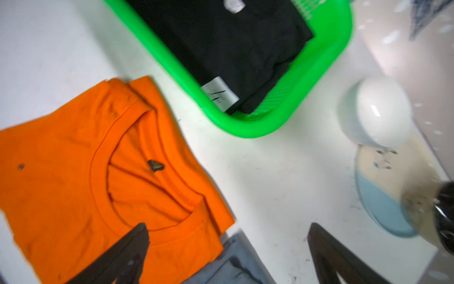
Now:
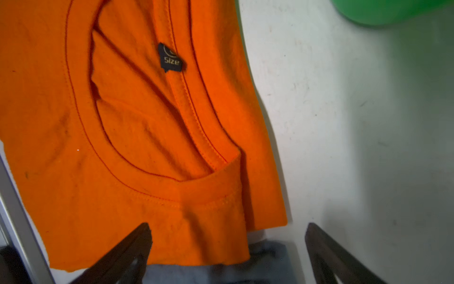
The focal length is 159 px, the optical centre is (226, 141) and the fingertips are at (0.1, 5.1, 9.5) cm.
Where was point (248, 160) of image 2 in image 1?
[207, 198]
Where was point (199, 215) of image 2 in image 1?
[191, 238]
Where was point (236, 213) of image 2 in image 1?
[209, 227]
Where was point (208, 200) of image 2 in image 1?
[194, 228]
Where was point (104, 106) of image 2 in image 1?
[118, 204]
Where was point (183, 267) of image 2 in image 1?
[189, 280]
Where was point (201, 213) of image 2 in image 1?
[192, 237]
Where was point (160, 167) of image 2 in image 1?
[162, 223]
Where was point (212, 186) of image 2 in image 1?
[194, 218]
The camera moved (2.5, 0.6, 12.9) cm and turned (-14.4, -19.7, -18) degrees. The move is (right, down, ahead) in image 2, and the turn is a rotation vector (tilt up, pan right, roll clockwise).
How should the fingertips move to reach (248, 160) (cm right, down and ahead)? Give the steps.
In image 1: (207, 198)
Lens distortion: small
With the camera's turn undone = (207, 198) rotated by (14.4, 19.7, 18) degrees = (251, 156)
Disparity in y = 156 − 160 = -4 px, too small to triangulate
Depth by eye ≈ 11.8 cm
Right of the camera = (x − centre x) × depth ÷ focal length = (248 − 226) × 11.8 ÷ 159 = 1.6 cm
Down from the camera = (y − centre y) × depth ÷ focal length = (160 − 141) × 11.8 ÷ 159 = 1.4 cm
From the fingertips = (right, down, depth) − fingertips = (1.6, 1.4, 11.8) − (0.1, 5.1, 9.5) = (1.5, -3.7, 2.3) cm
Would closing now pinch that exact spot? no
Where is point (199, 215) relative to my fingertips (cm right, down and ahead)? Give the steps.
In image 1: (191, 238)
Lens distortion: small, but non-square pixels can throw off triangulation
Depth by eye ≈ 12.2 cm
Right of the camera ≈ -2.1 cm
Down from the camera ≈ 5.3 cm
From the fingertips = (right, down, depth) − fingertips = (-2.1, 5.3, 12.2) − (0.1, 5.1, 9.5) = (-2.2, 0.2, 2.7) cm
Would closing now pinch that exact spot? no
